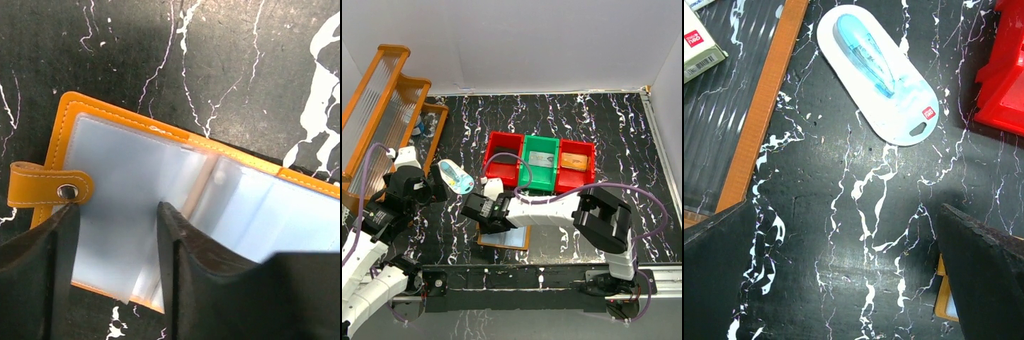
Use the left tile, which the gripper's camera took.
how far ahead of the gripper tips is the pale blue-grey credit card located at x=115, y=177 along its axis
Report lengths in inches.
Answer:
0.4 in
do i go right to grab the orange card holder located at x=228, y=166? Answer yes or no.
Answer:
yes
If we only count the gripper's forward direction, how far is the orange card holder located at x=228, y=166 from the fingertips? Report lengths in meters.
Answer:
0.008 m
